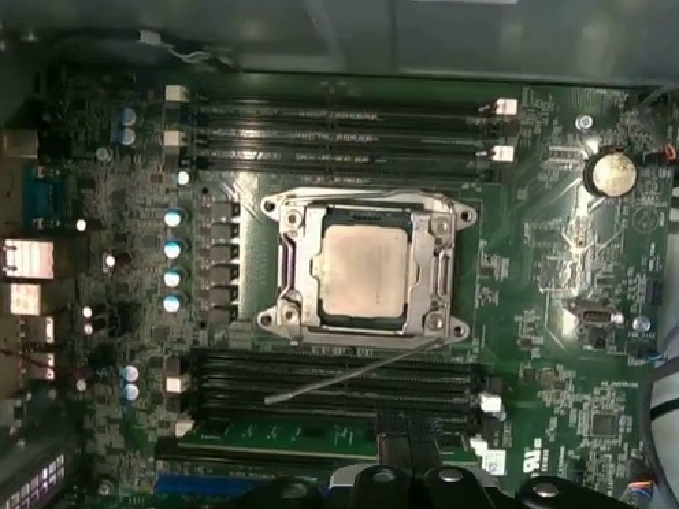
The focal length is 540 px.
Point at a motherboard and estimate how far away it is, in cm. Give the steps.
Position in the image: (259, 237)
Opposite edges: (9, 308), (658, 322)
Size in pixels = sqrt((658 - 9)**2 + (322 - 308)**2) = 649 px
Real size ~ 30.5 cm
Distance = focal length * real size / size in pixels = 540 * 30.5 / 649 = 25.4 cm
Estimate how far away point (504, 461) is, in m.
0.27
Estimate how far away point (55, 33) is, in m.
0.20
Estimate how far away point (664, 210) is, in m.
0.26
